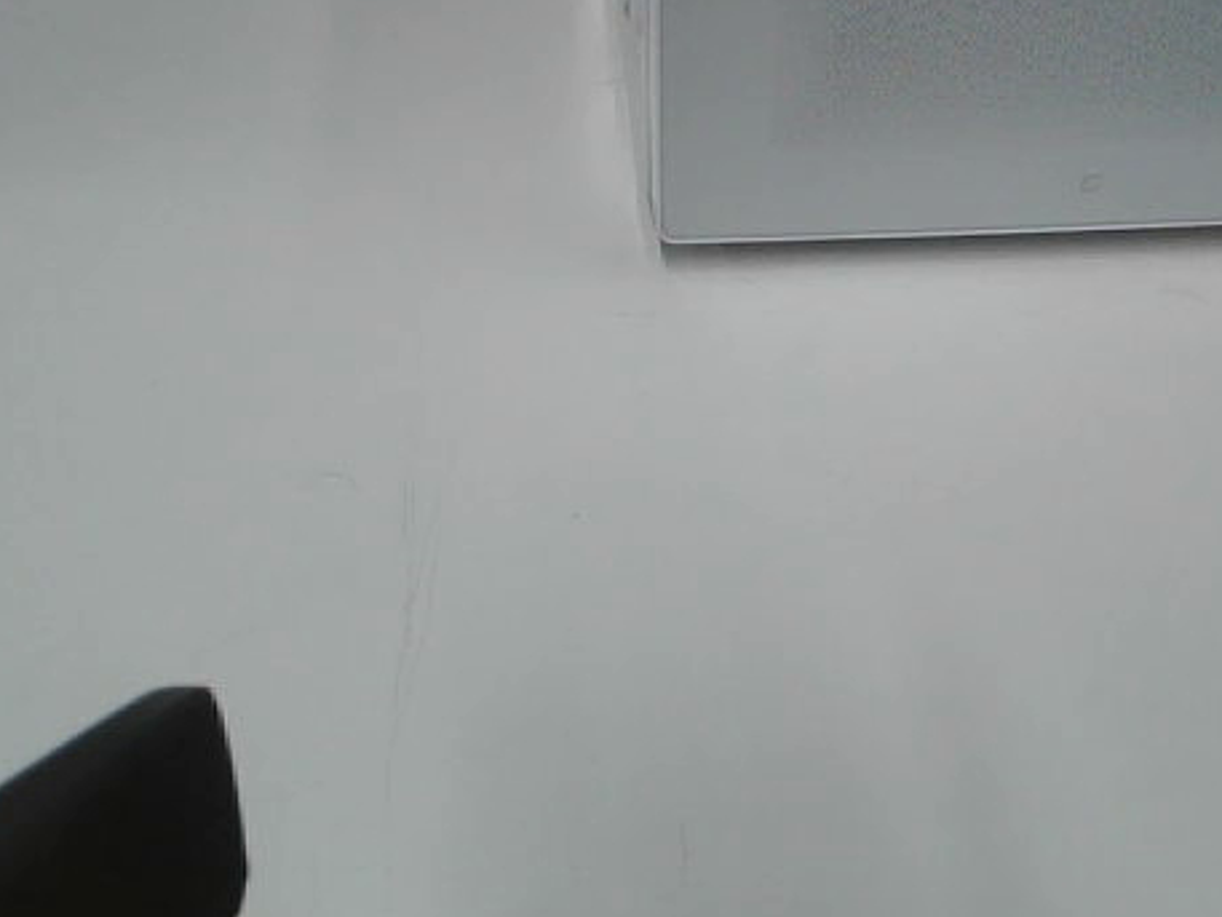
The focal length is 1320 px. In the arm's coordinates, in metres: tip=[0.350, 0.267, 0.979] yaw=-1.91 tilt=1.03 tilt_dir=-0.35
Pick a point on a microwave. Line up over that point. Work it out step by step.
Microwave: at (1105, 49)
Spot straight below the gripper: below the image
Offset right in the image ≈ 0.124 m
Offset up in the image ≈ 0.357 m
Image right, in the arm's axes = (cos(yaw), sin(yaw)) = (cos(-1.91), sin(-1.91)) = (-0.333, -0.943)
Image up, in the arm's axes = (-sin(yaw), cos(yaw)) = (0.943, -0.333)
Move = offset right × image right + offset up × image up = 0.124 × (-0.333, -0.943) + 0.357 × (0.943, -0.333) = (0.295, -0.236) m
New position = tip + move = (0.350, 0.267) + (0.295, -0.236) = (0.645, 0.031) m
Length of the move = √(0.295² + (-0.236)²) = 0.378 m
Lined up already (within 0.02 m)? 0.378 ≥ 0.02, so no
